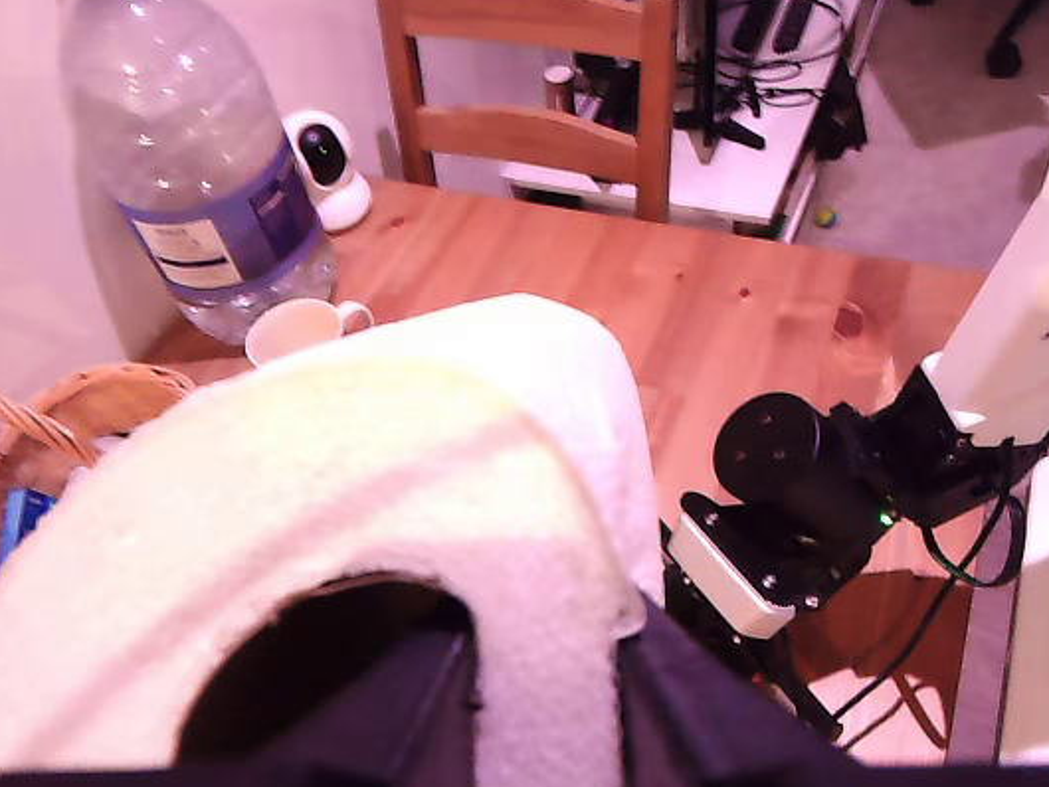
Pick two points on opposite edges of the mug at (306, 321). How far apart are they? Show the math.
Real size: about 10.2 cm
Endpoints: (246, 342), (360, 303)
Apparent size = sqrt((360 - 246)^2 + (342 - 303)^2) = 120 px
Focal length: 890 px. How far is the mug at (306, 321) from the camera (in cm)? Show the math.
Depth = focal length * real size / apparent size = 890 * 10.2 / 120 = 75.7 cm
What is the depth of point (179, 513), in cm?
10.2
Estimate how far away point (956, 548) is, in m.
0.613
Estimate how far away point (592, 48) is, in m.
0.886
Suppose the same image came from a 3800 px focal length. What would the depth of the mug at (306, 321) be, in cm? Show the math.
Depth = focal length * real size / apparent size = 3800 * 10.2 / 120 = 323.0 cm
